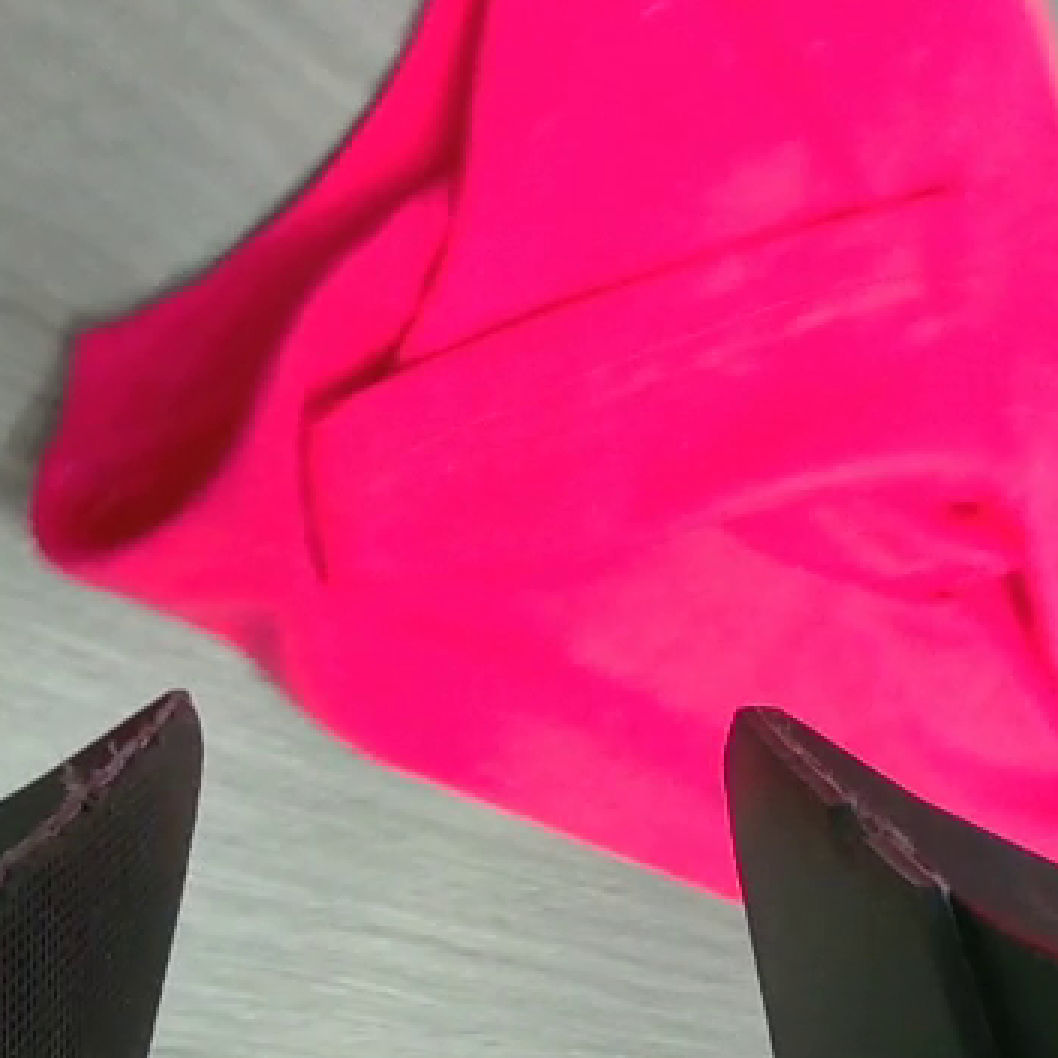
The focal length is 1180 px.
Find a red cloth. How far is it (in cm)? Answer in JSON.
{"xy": [692, 365], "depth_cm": 25.4}
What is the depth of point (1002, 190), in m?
0.299
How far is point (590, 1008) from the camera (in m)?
0.327
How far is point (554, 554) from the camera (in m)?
0.246
